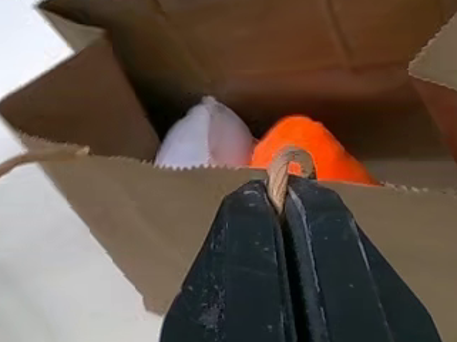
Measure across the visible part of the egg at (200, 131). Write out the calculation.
True size ≈ 4.4 cm
Edge pixels: (168, 131), (249, 131)
Apparent size = 249 − 168 = 81 px
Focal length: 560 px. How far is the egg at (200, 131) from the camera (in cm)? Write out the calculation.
Depth = focal length × true size / apparent size = 560 × 4.4 / 81 = 30.4 cm
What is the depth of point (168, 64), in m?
0.298
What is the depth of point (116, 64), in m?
0.278
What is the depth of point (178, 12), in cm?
26.7
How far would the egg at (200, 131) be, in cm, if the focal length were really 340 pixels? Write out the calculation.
Depth = focal length × true size / apparent size = 340 × 4.4 / 81 = 18.5 cm
